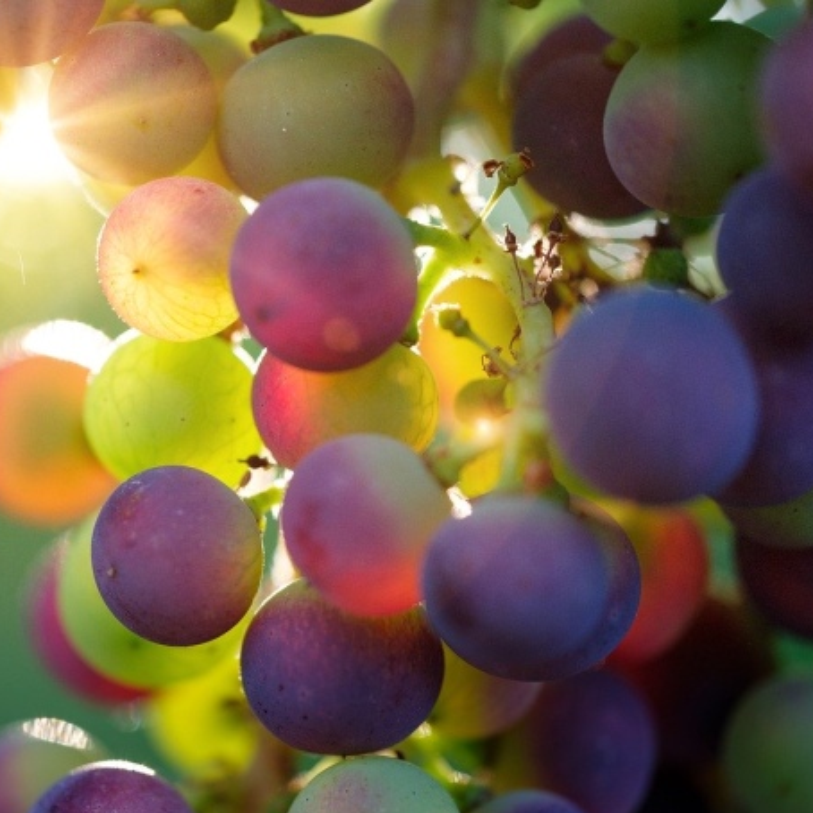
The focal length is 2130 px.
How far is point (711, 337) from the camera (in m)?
0.132
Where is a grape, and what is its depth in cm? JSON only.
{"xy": [652, 396], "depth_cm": 13.0}
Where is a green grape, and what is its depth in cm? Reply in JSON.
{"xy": [117, 636], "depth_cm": 17.8}
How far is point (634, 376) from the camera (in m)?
0.130
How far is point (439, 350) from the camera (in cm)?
17.0
